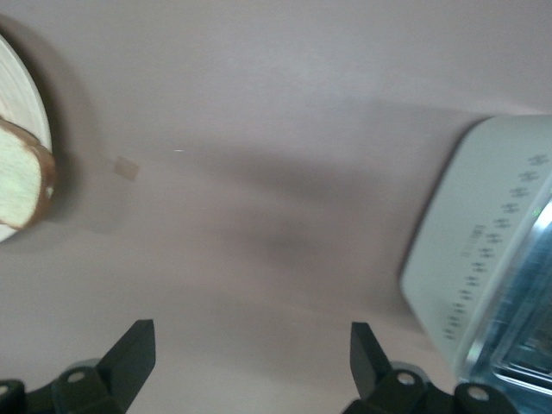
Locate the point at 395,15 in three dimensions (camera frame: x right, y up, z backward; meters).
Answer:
(0.126, 0.208, -0.357)

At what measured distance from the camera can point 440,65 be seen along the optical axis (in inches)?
14.42

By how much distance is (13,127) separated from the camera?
1.215ft

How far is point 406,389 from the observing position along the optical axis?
0.325 feet

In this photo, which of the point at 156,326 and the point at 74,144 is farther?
the point at 156,326

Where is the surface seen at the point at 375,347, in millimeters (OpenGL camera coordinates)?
(37, -52, -125)

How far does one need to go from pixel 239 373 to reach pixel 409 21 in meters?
0.51

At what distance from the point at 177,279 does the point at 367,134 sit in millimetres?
310

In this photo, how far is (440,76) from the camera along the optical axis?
0.37 metres

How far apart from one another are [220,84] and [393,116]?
0.20 m

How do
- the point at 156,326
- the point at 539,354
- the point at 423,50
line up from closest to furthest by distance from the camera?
1. the point at 539,354
2. the point at 423,50
3. the point at 156,326

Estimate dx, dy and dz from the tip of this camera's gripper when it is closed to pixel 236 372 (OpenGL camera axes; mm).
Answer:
(-50, -182, -326)

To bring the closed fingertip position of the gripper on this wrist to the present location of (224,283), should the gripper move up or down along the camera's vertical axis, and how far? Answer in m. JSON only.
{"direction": "down", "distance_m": 0.042}

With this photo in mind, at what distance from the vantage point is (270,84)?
0.38 meters

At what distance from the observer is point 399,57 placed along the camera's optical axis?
1.203 ft

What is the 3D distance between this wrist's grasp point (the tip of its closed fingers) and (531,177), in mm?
234

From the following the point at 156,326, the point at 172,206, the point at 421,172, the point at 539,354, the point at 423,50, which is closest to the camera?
the point at 539,354

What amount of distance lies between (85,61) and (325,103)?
0.934ft

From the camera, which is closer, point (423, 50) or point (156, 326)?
point (423, 50)

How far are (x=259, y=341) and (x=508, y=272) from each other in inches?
13.16

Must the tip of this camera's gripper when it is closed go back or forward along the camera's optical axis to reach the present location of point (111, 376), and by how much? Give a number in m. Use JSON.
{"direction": "back", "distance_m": 0.051}

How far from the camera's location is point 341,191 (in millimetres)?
410

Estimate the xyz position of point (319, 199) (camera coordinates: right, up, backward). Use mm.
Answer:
(51, 11, -414)

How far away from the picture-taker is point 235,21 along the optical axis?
1.204 ft

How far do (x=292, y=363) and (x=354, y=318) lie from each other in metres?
0.11

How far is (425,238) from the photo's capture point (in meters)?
0.39
